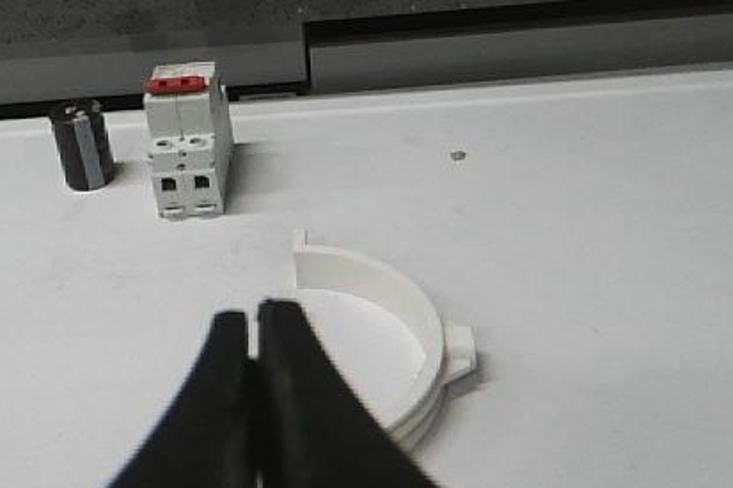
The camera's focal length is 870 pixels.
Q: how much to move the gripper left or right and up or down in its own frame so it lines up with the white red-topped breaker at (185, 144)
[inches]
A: Move the gripper 1.5 in left and 3.7 in down.
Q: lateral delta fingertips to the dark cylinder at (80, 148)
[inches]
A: Approximately 4.0 in left.
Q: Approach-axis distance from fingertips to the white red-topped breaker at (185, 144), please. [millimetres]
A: I'd say 326 mm.
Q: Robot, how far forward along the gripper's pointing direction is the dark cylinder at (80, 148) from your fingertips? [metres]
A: Something like 0.362 m.
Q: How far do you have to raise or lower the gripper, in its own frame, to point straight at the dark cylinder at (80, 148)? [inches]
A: The up/down offset of the dark cylinder at (80, 148) from the tool axis, in the tool frame, is 4.3 in down.
